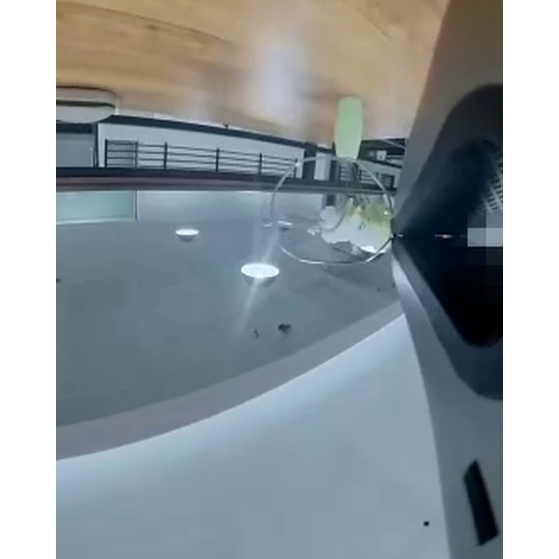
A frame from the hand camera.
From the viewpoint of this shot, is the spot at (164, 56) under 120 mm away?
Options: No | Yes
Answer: No
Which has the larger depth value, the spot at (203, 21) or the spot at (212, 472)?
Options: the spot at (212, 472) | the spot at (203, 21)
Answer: the spot at (212, 472)
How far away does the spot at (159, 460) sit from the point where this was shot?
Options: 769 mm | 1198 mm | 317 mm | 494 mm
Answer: 1198 mm
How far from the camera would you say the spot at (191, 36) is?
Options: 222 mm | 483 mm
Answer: 222 mm
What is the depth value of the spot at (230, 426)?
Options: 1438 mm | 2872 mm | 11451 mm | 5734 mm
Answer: 1438 mm
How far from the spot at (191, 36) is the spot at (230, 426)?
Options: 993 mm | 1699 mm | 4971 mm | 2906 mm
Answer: 1699 mm
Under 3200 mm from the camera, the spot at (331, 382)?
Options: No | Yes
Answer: Yes
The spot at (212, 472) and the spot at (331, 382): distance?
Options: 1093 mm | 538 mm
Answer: 1093 mm
